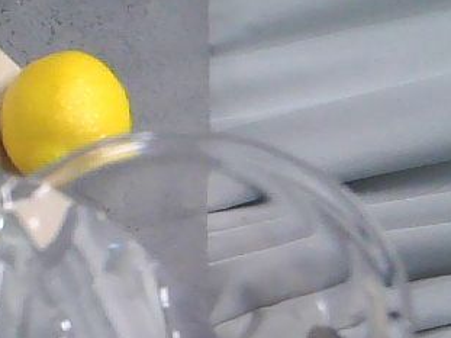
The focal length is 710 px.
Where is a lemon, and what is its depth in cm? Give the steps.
Position in the image: (65, 102)
Edges: (0, 130), (117, 81)
Span in pixels = √((117 - 0)² + (130 - 81)²) = 127 px
True span ≈ 6.5 cm
Distance = focal length · true span / span in pixels = 710 · 6.5 / 127 = 36.3 cm
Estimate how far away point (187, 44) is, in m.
0.728
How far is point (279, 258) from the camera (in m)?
0.119
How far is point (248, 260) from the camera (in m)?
0.122
